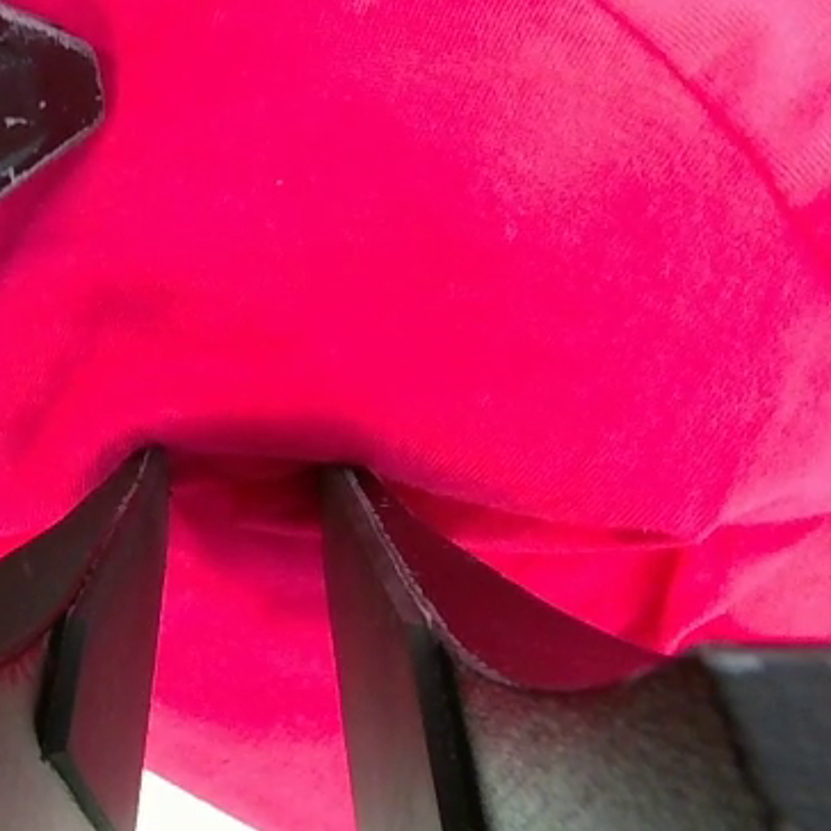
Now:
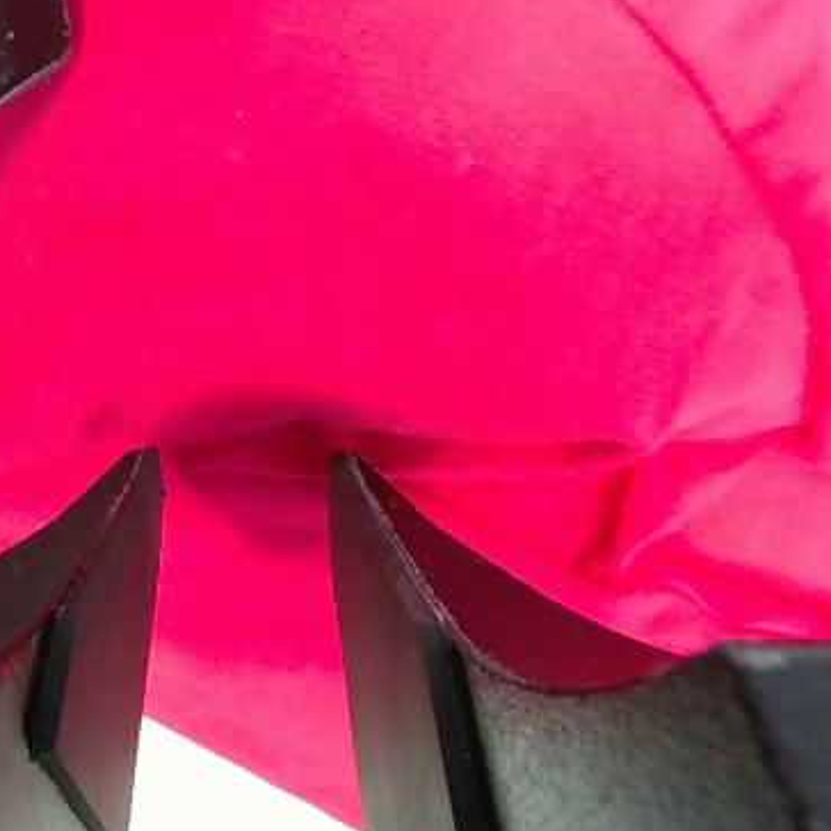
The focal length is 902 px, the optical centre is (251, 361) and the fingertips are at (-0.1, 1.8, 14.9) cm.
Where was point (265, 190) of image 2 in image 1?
[303, 261]
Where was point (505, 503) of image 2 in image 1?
[542, 577]
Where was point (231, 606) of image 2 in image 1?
[257, 676]
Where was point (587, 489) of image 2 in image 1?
[629, 568]
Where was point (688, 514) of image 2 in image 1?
[736, 596]
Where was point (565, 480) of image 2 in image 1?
[605, 556]
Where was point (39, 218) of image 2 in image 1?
[68, 286]
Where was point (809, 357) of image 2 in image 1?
out of view
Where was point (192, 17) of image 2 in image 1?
[229, 80]
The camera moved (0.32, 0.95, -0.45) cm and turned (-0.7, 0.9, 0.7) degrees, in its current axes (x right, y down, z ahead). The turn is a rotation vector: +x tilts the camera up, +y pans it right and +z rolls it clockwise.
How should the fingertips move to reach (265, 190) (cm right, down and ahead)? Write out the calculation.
Match in image 1: (303, 261)
Lens distortion: small
Without the rotation = (303, 261) rotated by (0.7, -0.9, -0.7) degrees = (288, 249)
Shift in y = 249 − 190 = 59 px
Pixels from centre = 249 − 361 = -112 px
Depth = (focal length × move down − pixels from centre × move ahead) / shift = (902 × 0.95 − (-112) × (-0.45)) / 59 = (856.9 − 50.4) / 59 = 806.5 / 59 = 13.7 cm
Right of the camera = (x − centre x) × depth / focal length = (265 − 251) × 13.7 / 902 = 0.2 cm
Down from the camera = (y − centre y) × depth / focal length = (190 − 361) × 13.7 / 902 = -2.6 cm
Offset = (right, down, depth) − fingertips = (0.2, -2.6, 13.7) − (-0.1, 1.8, 14.9) = (0.3, -4.4, -1.2) cm
Would the fingertips close on that exact spot? no
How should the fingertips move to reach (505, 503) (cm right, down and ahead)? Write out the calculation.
Match in image 1: (542, 577)
Lens distortion: small
Without the rotation = (542, 577) rotated by (0.7, -0.9, -0.7) degrees = (528, 561)
Shift in y = 561 − 503 = 58 px
Pixels from centre = 561 − 361 = 200 px
Depth = (focal length × move down − pixels from centre × move ahead) / shift = (902 × 0.95 − 200 × (-0.45)) / 58 = (856.9 − (-90)) / 58 = 946.9 / 58 = 16.3 cm
Right of the camera = (x − centre x) × depth / focal length = (505 − 251) × 16.3 / 902 = 4.6 cm
Down from the camera = (y − centre y) × depth / focal length = (503 − 361) × 16.3 / 902 = 2.6 cm
Offset = (right, down, depth) − fingertips = (4.6, 2.6, 16.3) − (-0.1, 1.8, 14.9) = (4.7, 0.8, 1.4) cm
Would the fingertips close on that exact spot? maybe
